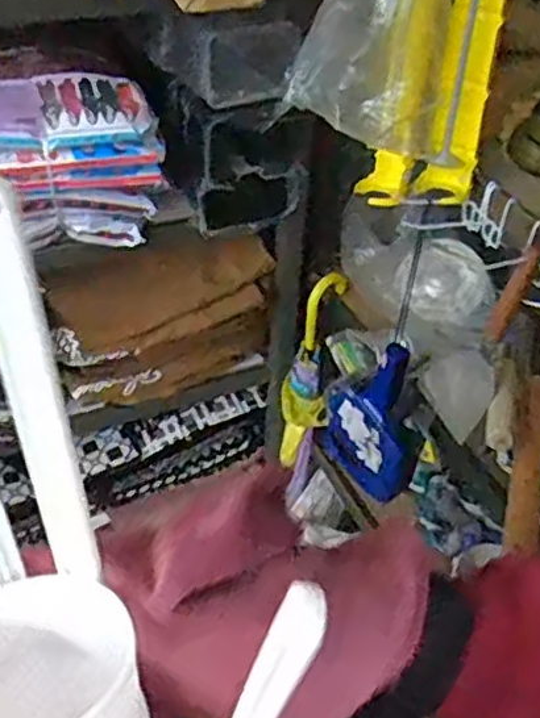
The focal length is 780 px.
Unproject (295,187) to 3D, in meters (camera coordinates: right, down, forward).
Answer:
(0.032, -0.215, 0.965)

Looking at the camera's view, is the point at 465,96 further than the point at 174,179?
No

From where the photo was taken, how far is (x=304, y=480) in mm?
1395

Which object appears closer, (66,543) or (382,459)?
(66,543)

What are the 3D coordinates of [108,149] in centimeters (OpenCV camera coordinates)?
(-18.4, -24.0, 88.1)

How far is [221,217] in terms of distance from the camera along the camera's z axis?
975mm

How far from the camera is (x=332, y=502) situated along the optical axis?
137.0cm

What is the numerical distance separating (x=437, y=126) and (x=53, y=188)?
0.430m

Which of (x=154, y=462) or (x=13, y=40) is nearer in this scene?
(x=13, y=40)

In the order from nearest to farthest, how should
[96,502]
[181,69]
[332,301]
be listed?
1. [181,69]
2. [332,301]
3. [96,502]

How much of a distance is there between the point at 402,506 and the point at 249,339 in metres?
0.348

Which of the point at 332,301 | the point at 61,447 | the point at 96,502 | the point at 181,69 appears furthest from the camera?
the point at 96,502

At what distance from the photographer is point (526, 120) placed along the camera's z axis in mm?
766

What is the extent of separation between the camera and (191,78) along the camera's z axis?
0.858m

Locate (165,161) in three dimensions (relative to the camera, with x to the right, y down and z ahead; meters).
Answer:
(-0.123, -0.234, 0.909)

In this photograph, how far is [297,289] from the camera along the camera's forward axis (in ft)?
3.697

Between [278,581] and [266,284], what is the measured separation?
80.9cm

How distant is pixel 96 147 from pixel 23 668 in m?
0.696

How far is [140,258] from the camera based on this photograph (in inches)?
38.88

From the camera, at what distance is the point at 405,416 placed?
3.011 feet

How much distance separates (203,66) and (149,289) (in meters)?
0.315

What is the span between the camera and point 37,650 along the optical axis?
0.289m

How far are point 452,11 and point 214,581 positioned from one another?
1.866ft
